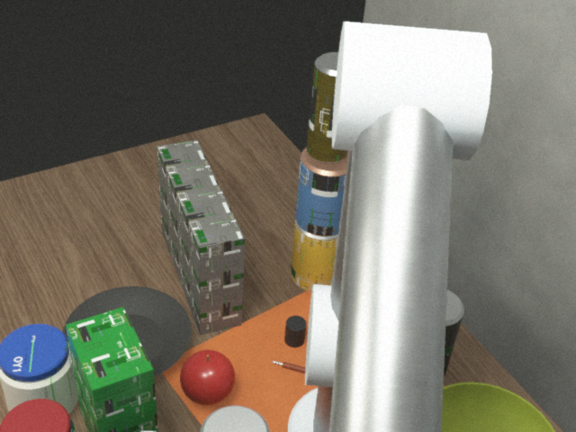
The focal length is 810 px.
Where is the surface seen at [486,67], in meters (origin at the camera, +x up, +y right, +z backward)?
(0.114, 0.152, -0.619)

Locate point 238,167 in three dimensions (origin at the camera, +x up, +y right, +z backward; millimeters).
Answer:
(82, -83, -1369)

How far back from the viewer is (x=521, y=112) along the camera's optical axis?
120.6cm

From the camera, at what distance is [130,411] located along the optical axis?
85.5 centimetres

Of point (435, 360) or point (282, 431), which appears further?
point (282, 431)

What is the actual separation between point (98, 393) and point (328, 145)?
0.405m

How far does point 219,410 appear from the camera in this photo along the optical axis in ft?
2.822

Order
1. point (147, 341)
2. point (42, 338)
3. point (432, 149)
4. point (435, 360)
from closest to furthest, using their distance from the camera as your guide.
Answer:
point (435, 360), point (432, 149), point (42, 338), point (147, 341)

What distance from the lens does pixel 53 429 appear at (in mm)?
841

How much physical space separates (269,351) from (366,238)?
0.505 m

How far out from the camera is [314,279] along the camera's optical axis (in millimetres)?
1133

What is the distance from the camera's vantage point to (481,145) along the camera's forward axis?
1308 millimetres

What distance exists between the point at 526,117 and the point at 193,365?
0.615 m

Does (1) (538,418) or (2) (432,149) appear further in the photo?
(1) (538,418)

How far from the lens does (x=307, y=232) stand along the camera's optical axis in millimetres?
1089

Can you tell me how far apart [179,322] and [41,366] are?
0.216 meters

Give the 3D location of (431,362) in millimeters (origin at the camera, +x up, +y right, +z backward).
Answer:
(-103, 101, -569)

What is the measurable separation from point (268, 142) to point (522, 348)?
1.843 feet

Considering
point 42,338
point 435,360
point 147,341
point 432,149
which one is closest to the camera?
point 435,360

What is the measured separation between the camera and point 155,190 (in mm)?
1309

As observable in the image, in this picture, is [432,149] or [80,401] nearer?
[432,149]

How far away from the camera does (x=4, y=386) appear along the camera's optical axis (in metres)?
0.920

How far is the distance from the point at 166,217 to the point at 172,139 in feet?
0.950
